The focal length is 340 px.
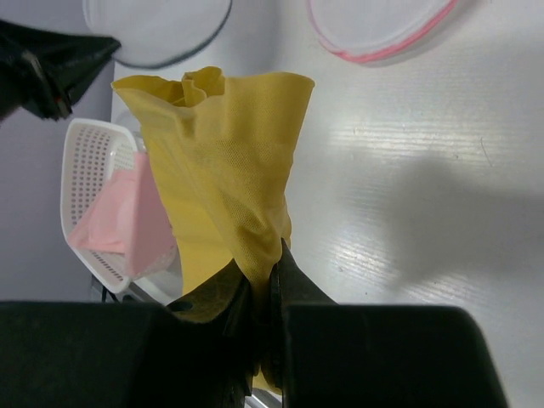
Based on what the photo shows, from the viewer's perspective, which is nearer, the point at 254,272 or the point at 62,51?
the point at 254,272

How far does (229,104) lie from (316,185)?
0.766 ft

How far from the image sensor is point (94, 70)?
1.079ft

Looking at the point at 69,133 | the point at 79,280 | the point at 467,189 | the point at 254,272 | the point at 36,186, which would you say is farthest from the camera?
the point at 79,280

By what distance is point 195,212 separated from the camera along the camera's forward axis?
0.168m

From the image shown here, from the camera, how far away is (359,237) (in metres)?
0.302

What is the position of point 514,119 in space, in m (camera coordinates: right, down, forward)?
(0.158, -0.055, 0.221)

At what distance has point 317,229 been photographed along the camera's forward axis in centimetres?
33.4

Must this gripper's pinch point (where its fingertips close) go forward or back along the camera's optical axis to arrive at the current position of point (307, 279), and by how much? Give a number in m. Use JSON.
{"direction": "back", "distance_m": 0.055}

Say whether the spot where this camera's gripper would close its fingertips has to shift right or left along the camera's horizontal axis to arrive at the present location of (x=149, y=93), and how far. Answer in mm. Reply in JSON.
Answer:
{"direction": "left", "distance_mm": 50}

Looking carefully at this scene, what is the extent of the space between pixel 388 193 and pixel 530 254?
10.7 cm

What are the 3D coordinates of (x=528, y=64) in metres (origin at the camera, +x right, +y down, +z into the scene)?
(0.163, -0.090, 0.215)

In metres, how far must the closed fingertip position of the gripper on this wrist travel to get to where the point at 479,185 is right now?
0.174

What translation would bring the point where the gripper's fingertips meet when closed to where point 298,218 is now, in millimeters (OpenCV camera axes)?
(26, -2, 201)

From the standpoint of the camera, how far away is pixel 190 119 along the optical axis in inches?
4.61

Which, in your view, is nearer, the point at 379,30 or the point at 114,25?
the point at 379,30

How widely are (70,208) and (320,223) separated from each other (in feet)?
1.898

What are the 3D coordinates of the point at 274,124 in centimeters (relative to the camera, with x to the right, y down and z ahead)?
(-0.1, -2.5, 10.8)

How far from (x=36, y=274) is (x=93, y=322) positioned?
2.754 feet

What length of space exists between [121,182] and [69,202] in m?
0.137

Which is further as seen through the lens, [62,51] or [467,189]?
[62,51]

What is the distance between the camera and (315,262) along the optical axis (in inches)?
13.23

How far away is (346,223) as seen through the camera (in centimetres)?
31.1

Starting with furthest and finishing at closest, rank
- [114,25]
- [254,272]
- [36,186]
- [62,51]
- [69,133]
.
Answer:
[36,186]
[69,133]
[114,25]
[62,51]
[254,272]

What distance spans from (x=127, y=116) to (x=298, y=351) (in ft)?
2.338

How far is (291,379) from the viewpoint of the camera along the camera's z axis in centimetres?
3.0

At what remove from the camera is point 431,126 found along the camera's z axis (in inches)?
10.16
